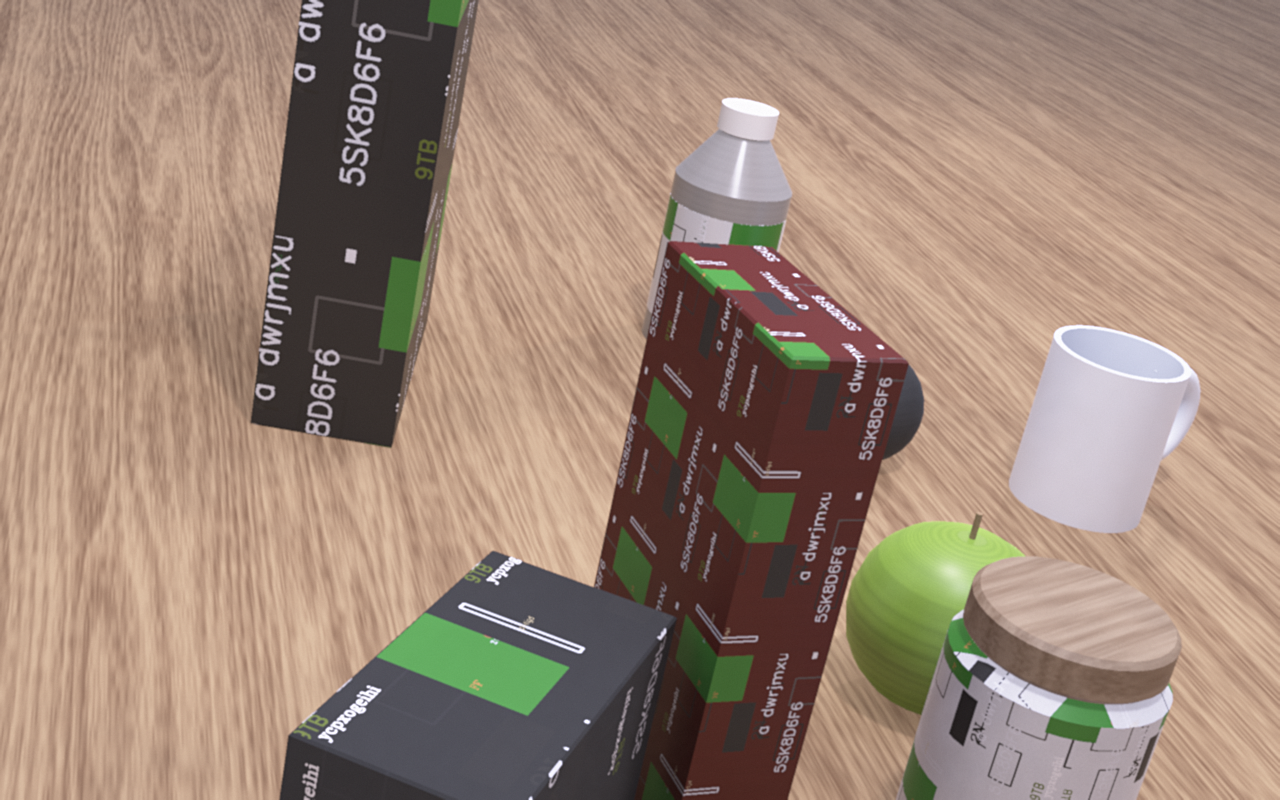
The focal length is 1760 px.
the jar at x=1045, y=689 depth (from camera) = 519 mm.
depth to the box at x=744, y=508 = 502 mm.
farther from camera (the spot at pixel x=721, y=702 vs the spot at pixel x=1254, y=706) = The spot at pixel x=1254, y=706.
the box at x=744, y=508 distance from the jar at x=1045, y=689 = 106 mm.
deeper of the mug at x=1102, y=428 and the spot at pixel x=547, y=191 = The spot at pixel x=547, y=191.
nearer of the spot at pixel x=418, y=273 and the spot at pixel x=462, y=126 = The spot at pixel x=418, y=273.
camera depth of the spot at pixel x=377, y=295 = 740 mm.
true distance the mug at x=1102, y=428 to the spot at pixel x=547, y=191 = 468 mm.
